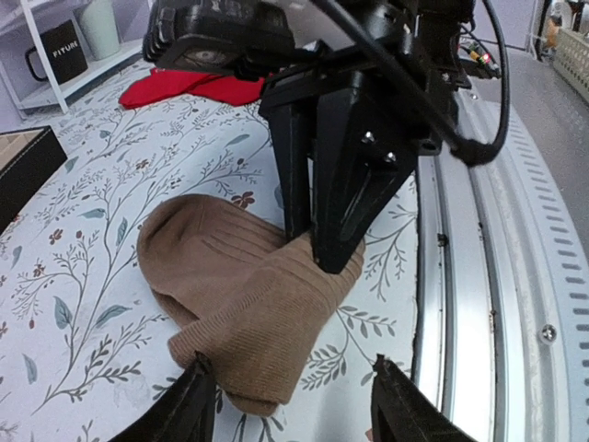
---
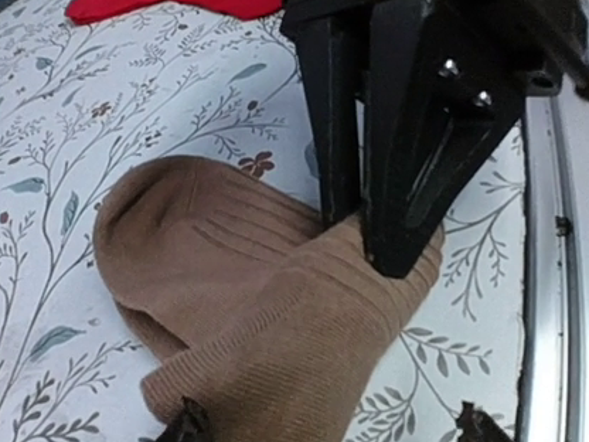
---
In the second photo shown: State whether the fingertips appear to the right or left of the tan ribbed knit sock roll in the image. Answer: right
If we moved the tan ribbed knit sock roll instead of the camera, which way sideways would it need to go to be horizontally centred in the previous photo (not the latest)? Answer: right
